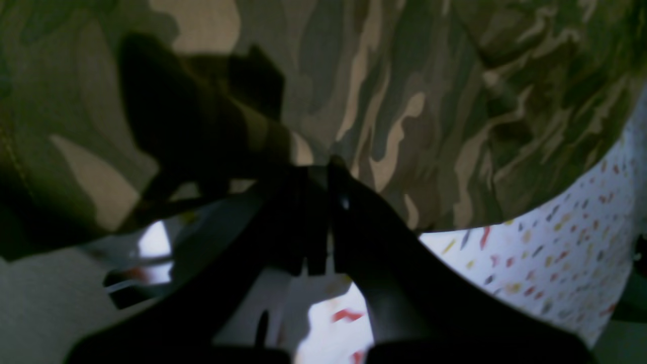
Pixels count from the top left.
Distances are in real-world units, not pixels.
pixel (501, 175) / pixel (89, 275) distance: 8.6 inches
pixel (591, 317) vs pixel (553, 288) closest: pixel (553, 288)
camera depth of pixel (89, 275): 3.5 inches
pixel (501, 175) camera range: 7.2 inches
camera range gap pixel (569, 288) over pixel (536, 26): 4.8 inches
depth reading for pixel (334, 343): 6.0 inches
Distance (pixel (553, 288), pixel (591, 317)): 5.3 inches
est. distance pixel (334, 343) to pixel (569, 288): 11.2 inches
